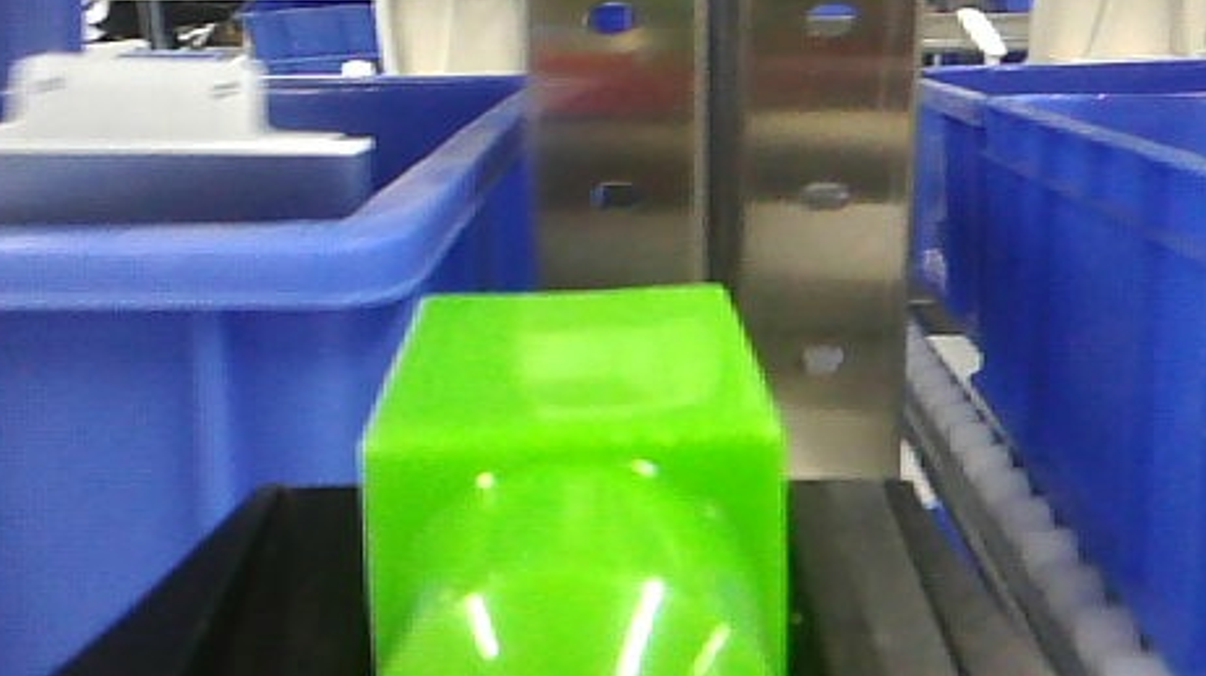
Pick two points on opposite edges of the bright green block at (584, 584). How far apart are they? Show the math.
Physical span ≈ 3.0 cm
Edges: (366, 584), (787, 584)
Apparent span = 787 − 366 = 421 px
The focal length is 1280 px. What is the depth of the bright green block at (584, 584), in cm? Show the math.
Depth = focal length × physical span / apparent span = 1280 × 3.0 / 421 = 9.1 cm
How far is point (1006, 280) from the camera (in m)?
0.604
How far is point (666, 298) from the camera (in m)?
0.117
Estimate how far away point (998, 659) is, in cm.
8.4
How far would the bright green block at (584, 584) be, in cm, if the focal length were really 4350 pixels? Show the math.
Depth = focal length × physical span / apparent span = 4350 × 3.0 / 421 = 31.0 cm
